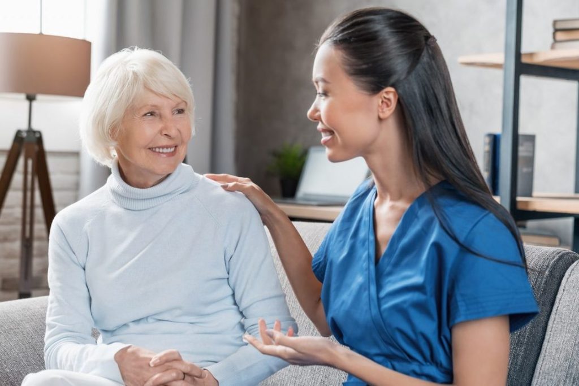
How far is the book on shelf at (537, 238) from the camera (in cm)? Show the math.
Opposite edges: (520, 236), (560, 240)
True span ≈ 15.6 cm
Span in the image = √((560 - 520)² + (240 - 236)²) = 40 px
Focal length ≈ 740 px
Depth = focal length × true span / span in the image = 740 × 15.6 / 40 = 288.6 cm
